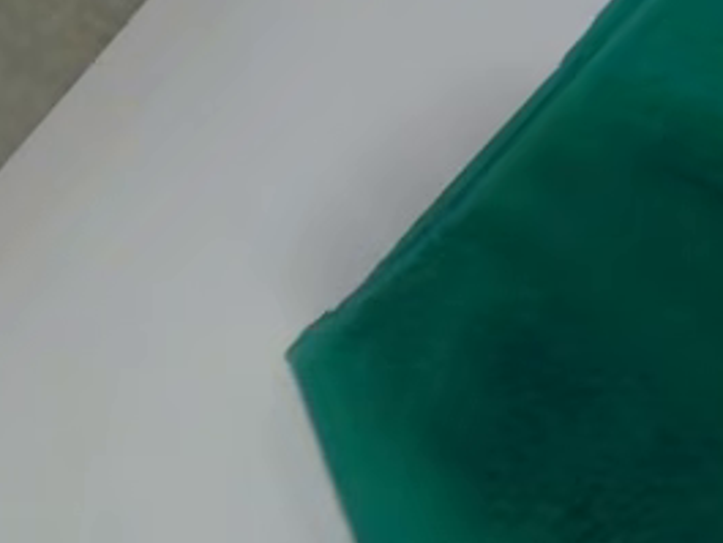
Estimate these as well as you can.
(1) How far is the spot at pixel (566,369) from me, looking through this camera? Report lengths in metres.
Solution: 0.201 m.
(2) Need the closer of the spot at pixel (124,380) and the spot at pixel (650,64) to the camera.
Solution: The spot at pixel (650,64).
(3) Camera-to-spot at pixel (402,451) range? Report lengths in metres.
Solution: 0.228 m.
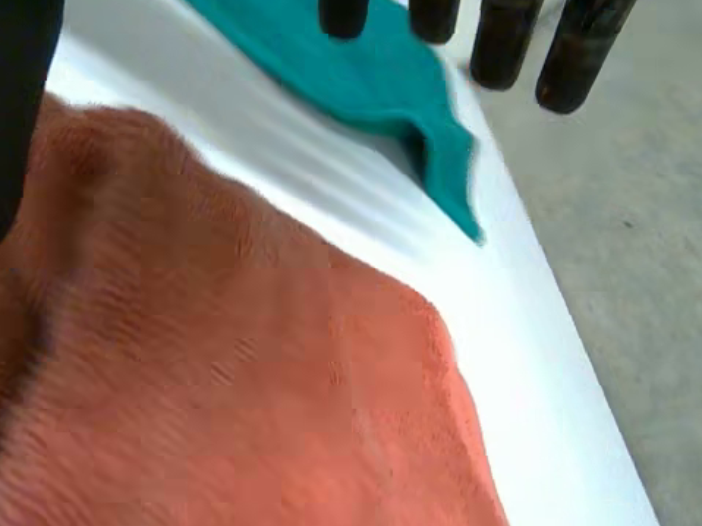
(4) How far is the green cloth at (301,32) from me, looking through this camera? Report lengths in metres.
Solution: 0.419 m.
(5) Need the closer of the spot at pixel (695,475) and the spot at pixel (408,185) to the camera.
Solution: The spot at pixel (408,185).
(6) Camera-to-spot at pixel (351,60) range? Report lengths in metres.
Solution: 0.466 m.
